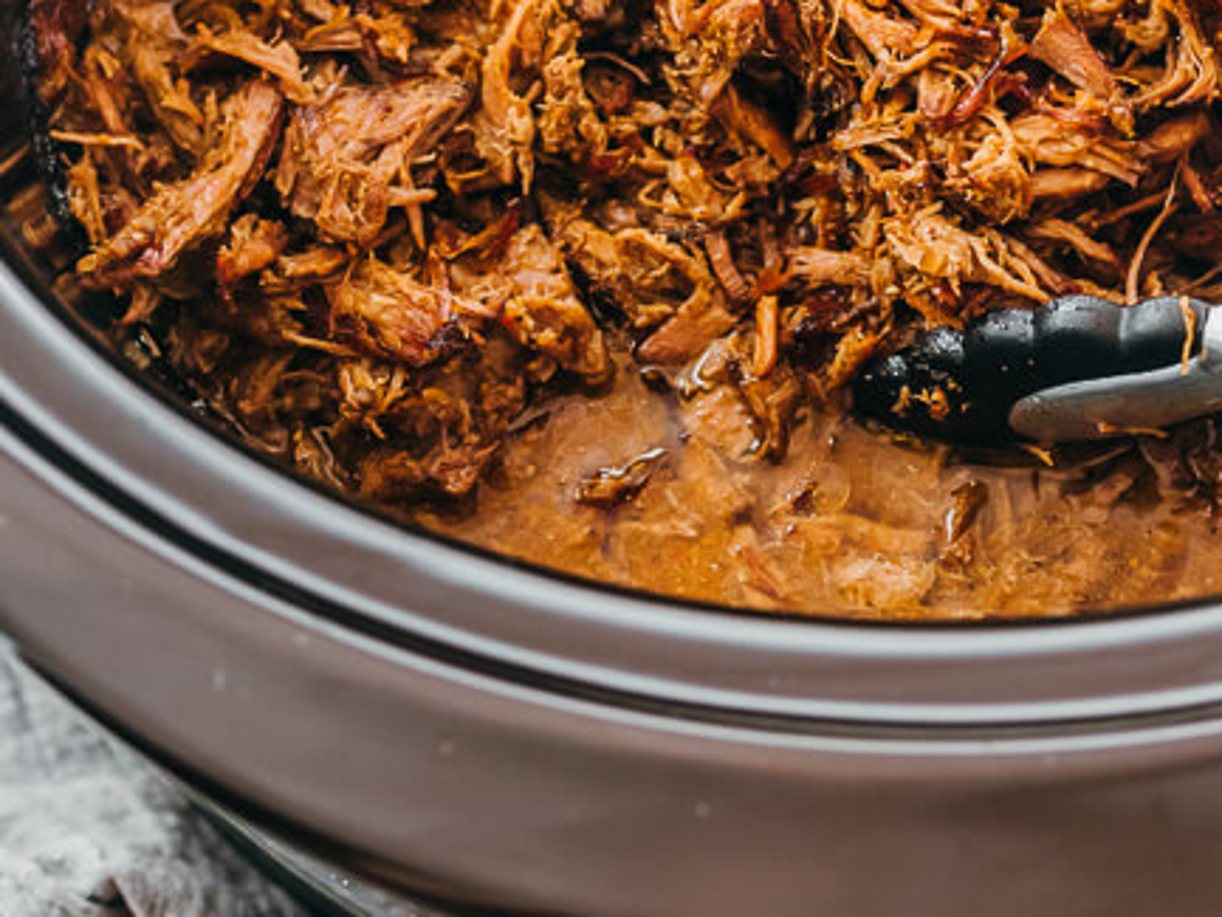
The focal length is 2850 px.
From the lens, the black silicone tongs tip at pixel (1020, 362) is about 16 in away.
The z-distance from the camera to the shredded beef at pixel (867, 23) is 17 in.
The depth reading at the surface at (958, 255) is 16 in.
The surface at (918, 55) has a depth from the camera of 17 in.
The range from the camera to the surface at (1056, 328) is 16 in.
